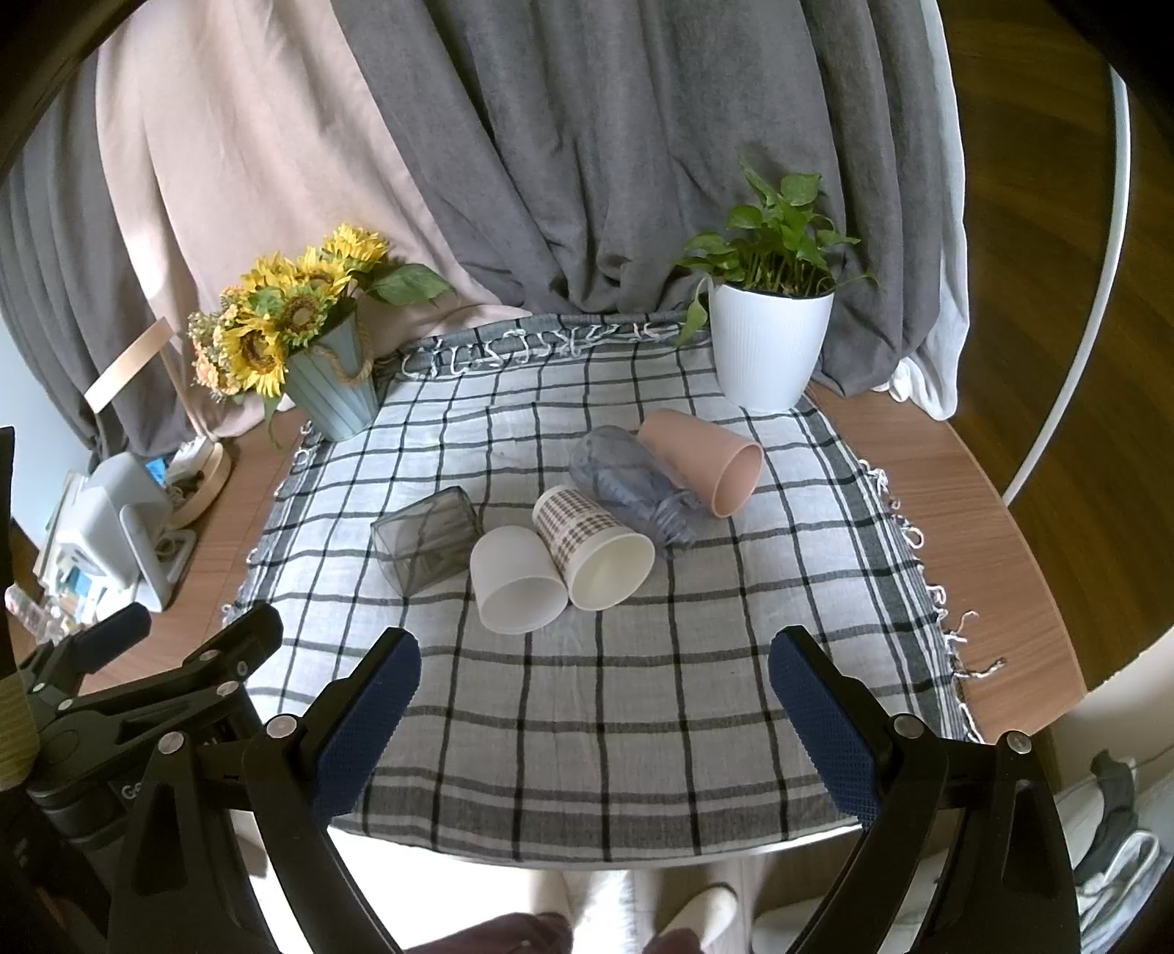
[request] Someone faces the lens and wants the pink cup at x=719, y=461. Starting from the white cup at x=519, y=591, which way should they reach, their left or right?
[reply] left
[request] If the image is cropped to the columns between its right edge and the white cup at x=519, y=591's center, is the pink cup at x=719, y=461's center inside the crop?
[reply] yes
